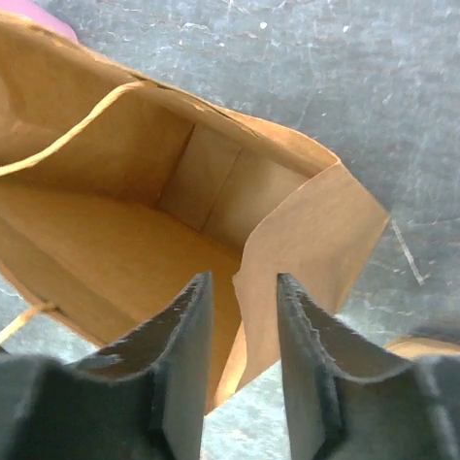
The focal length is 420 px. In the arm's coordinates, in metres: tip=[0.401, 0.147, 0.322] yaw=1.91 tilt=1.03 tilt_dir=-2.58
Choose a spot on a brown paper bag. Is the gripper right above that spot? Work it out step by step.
Brown paper bag: pixel (166, 188)
Going straight down, the gripper lands at: (348, 278)
Error right in the image ≈ -0.213 m
Error up in the image ≈ 0.110 m
Image right, in the arm's axes = (cos(yaw), sin(yaw)) = (cos(1.91), sin(1.91)) = (-0.333, 0.943)
Image up, in the arm's axes = (-sin(yaw), cos(yaw)) = (-0.943, -0.333)
Move = error right × image right + error up × image up = -0.213 × (-0.333, 0.943) + 0.110 × (-0.943, -0.333) = (-0.033, -0.237) m
Target = tip + move = (0.401, 0.147) + (-0.033, -0.237) = (0.368, -0.090) m
Distance to move = √((-0.033)² + (-0.237)²) = 0.239 m
Lined up (within 0.02 m)? 0.239 ≥ 0.02, so no
